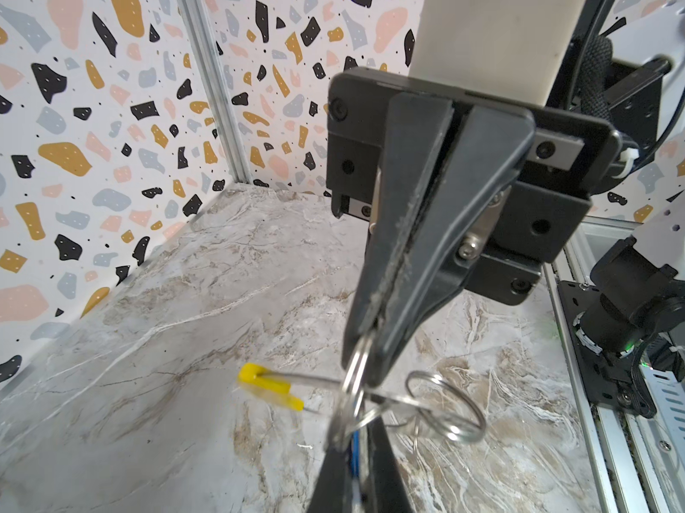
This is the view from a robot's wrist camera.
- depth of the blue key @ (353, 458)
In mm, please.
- 75 millimetres.
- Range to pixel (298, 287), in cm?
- 49.7 centimetres.
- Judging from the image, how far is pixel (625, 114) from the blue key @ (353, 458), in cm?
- 21.9 centimetres.
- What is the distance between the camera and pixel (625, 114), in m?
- 0.160 metres.
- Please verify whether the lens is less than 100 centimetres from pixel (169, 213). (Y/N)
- Y.
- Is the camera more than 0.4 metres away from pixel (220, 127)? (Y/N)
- Y.
